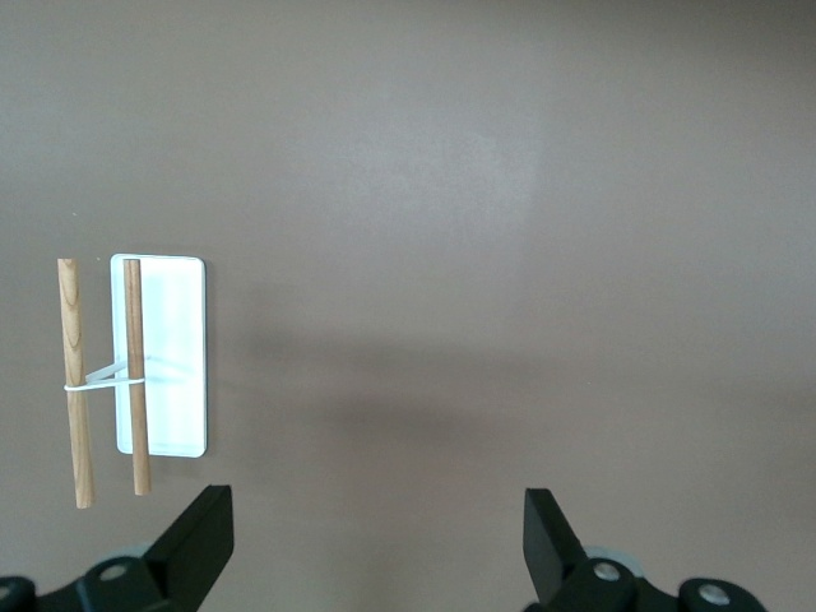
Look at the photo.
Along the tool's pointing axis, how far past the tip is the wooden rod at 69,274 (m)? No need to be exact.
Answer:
0.25 m
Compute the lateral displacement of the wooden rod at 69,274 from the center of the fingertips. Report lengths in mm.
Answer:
left 273 mm
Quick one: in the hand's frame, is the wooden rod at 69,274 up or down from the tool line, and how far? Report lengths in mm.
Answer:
up 71 mm
